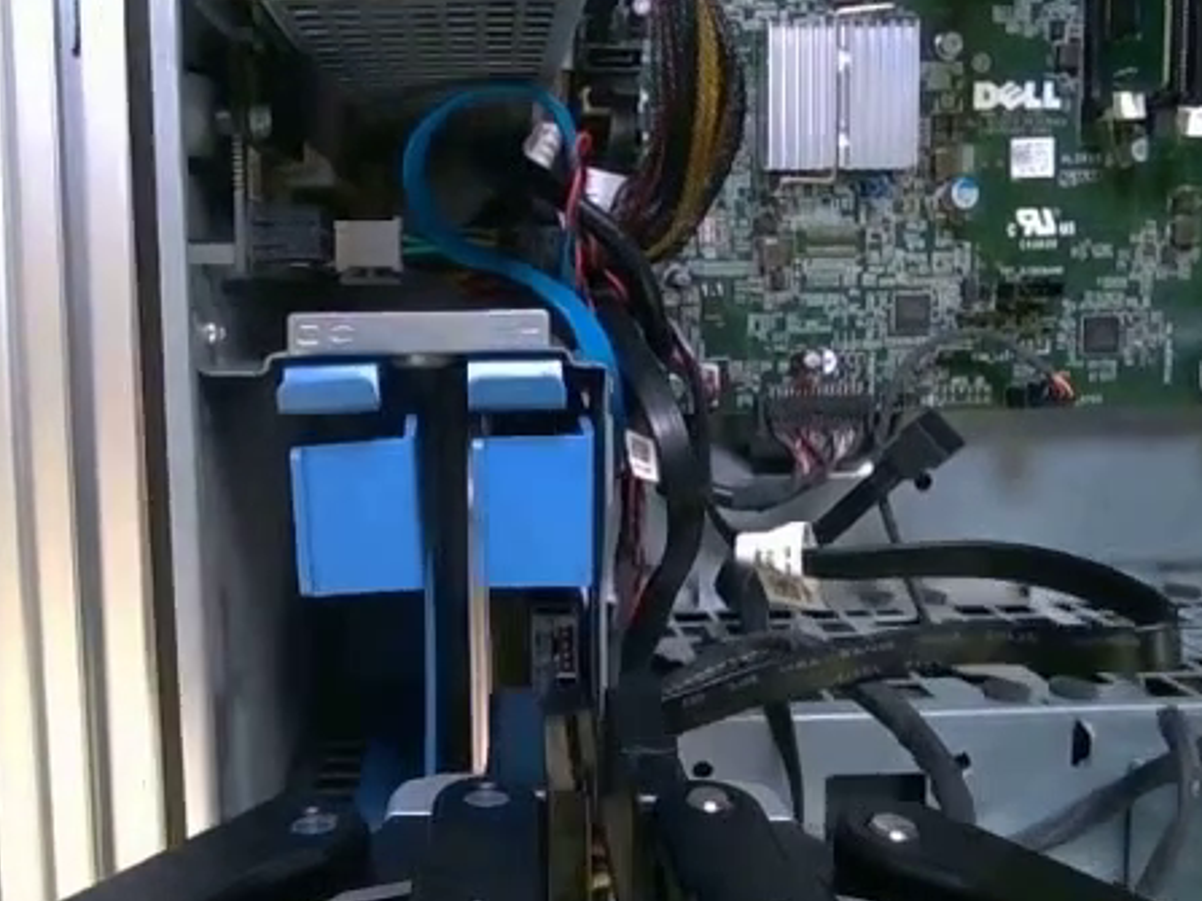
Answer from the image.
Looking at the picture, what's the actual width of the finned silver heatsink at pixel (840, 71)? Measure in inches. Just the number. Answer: 1.7
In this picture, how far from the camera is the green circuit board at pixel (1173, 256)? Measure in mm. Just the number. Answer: 314
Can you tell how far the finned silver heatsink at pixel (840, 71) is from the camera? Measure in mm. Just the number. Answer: 302
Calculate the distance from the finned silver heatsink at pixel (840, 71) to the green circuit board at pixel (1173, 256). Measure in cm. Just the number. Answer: 11.6
